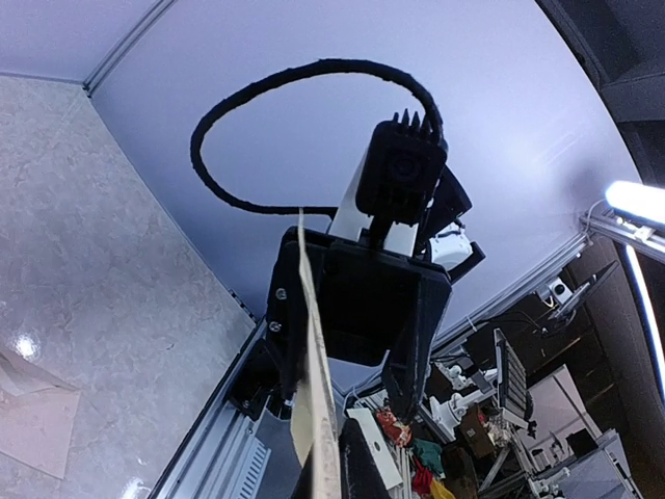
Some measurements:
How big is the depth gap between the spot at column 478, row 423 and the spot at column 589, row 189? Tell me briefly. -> The gap is 2.096 metres.
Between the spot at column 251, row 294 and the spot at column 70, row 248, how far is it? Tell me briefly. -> roughly 0.447 metres
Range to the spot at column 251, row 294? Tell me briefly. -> I'd estimate 0.824 metres.
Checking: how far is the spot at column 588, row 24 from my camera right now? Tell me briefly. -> Close to 2.131 metres.
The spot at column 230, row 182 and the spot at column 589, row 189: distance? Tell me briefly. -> Roughly 0.807 metres in a straight line.
